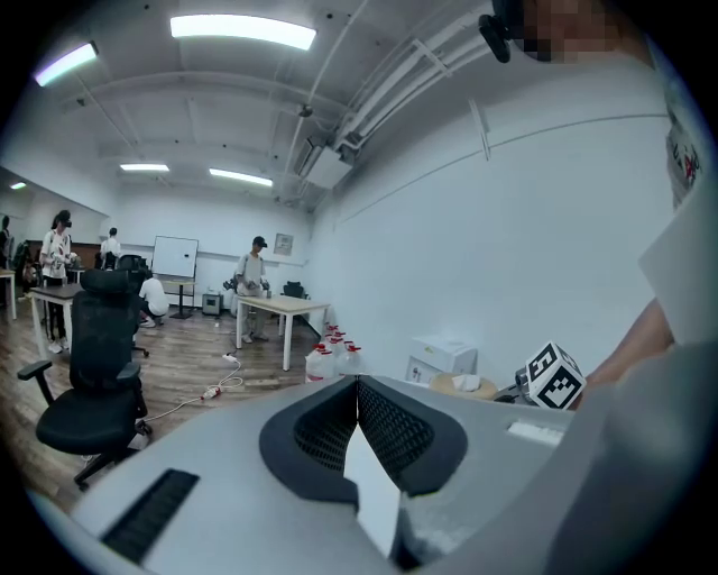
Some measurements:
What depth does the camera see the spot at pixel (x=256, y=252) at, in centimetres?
235.7 centimetres
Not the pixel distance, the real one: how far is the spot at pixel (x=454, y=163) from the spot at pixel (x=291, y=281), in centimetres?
442.3 centimetres
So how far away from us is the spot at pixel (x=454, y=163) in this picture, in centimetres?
106.7 centimetres
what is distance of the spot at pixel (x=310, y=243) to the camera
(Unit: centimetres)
437.3 centimetres
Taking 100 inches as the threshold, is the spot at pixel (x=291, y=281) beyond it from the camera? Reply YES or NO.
YES
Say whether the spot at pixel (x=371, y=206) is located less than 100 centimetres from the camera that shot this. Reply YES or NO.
NO
